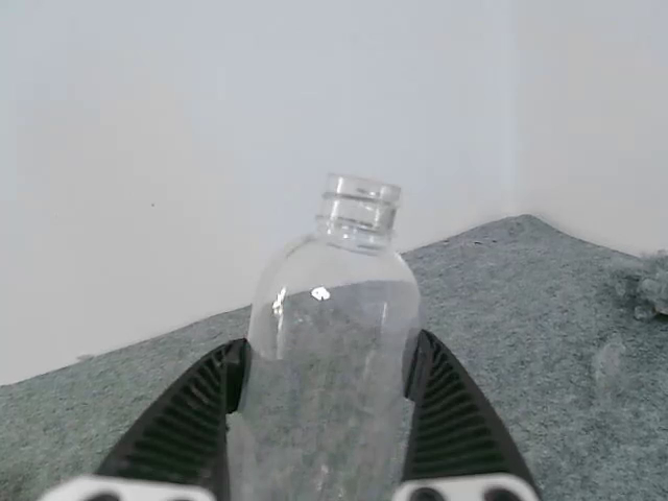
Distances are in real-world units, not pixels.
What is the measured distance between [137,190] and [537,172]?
1.453ft

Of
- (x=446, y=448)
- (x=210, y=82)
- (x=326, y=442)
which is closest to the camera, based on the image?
(x=446, y=448)

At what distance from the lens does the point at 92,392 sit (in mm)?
406

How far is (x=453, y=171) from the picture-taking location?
1.896ft

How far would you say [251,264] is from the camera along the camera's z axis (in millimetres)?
499

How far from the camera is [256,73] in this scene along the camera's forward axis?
17.80 inches

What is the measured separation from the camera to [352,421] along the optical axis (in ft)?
0.41

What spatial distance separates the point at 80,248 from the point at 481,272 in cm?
38.9

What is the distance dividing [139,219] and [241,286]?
0.12 metres

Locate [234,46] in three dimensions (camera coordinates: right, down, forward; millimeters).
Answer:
(-102, -190, 439)

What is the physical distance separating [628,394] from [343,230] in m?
0.28

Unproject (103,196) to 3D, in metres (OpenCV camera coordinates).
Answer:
(-0.214, -0.049, 0.421)

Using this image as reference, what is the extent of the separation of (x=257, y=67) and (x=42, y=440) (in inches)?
14.35

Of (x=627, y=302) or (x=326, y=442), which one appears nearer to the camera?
(x=326, y=442)

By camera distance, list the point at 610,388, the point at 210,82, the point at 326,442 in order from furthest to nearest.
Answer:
the point at 210,82 → the point at 610,388 → the point at 326,442

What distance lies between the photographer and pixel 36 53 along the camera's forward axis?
377mm

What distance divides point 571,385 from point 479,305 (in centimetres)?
12.4

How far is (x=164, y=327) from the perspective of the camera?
47.7 centimetres

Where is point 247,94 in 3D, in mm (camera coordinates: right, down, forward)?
(-93, -151, 454)

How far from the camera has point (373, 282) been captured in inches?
4.75

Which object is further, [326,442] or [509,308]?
[509,308]

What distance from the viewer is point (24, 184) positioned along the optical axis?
1.287 feet

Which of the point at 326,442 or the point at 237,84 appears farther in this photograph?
the point at 237,84
